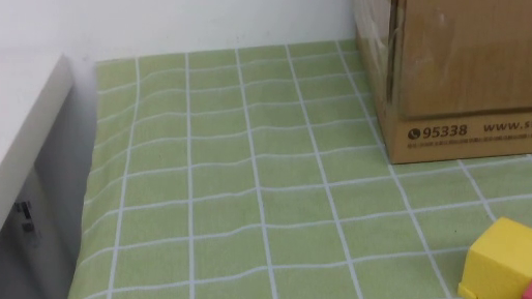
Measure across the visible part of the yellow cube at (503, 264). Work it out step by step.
Actual span ~ 3.4 cm
Edge pixels: (473, 244), (530, 282)
Apparent span = sqrt((530 - 473)**2 + (282 - 244)**2) = 69 px
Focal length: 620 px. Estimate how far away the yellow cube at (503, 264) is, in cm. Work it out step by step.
Distance from the camera = focal length * actual span / apparent span = 620 * 3.4 / 69 = 30.6 cm
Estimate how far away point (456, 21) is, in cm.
37.6
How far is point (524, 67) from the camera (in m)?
0.398
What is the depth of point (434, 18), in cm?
37.5
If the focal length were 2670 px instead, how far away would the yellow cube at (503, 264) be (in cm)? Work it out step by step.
Distance from the camera = focal length * actual span / apparent span = 2670 * 3.4 / 69 = 131.6 cm
